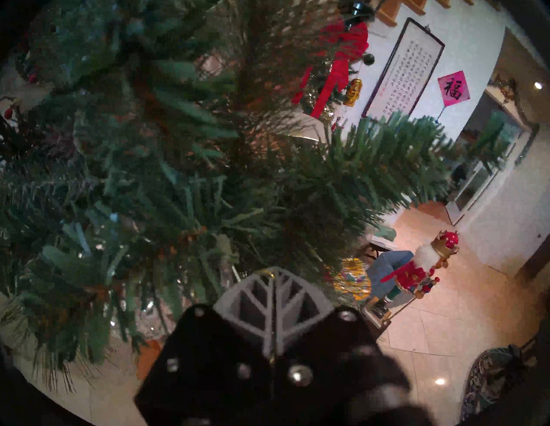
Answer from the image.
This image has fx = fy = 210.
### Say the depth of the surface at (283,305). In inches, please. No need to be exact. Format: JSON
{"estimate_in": 4}

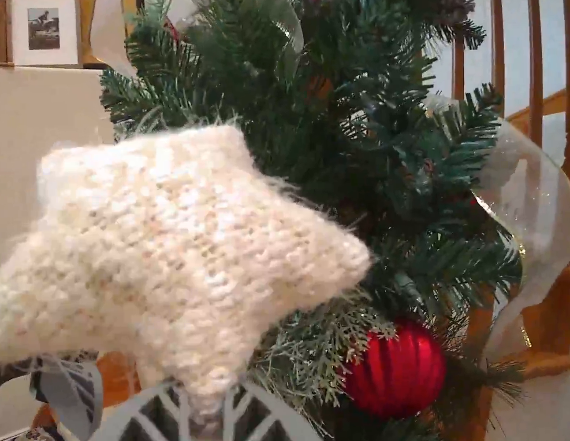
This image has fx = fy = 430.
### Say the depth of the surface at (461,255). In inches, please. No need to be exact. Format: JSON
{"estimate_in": 12}

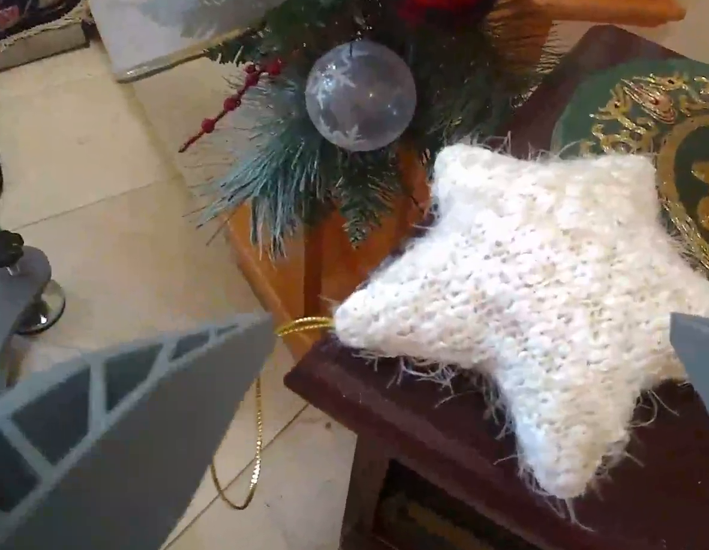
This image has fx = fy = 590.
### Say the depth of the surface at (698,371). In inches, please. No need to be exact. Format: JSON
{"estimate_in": 4}

